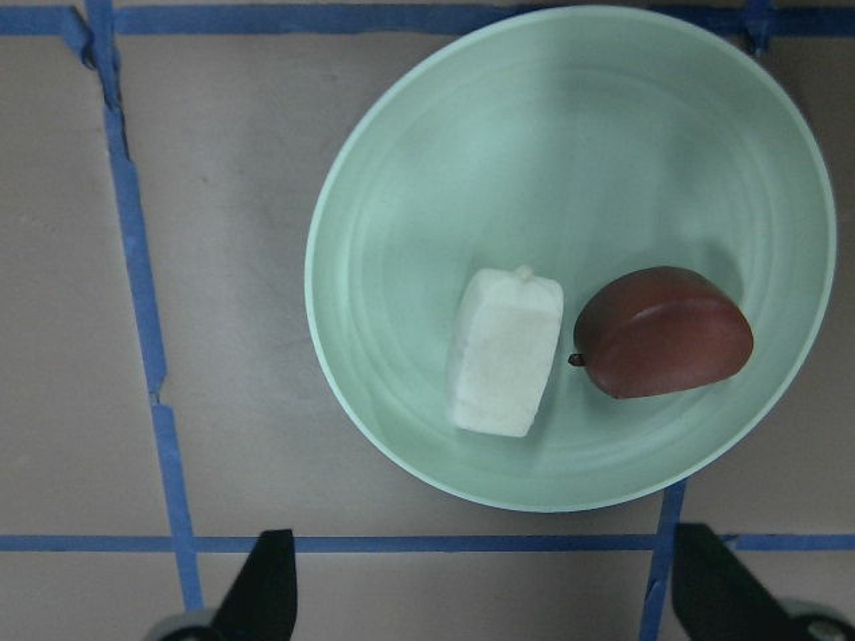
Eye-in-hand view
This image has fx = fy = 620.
Query: Would it be wrong to deny that the brown bun at column 664, row 333 is to the left of the white bun at column 506, row 350, from the camera's perspective?
Result: no
Query: Camera's view: is rightward or leftward the way to push the brown bun at column 664, row 333 so it ends up touching the white bun at column 506, row 350?
Result: leftward
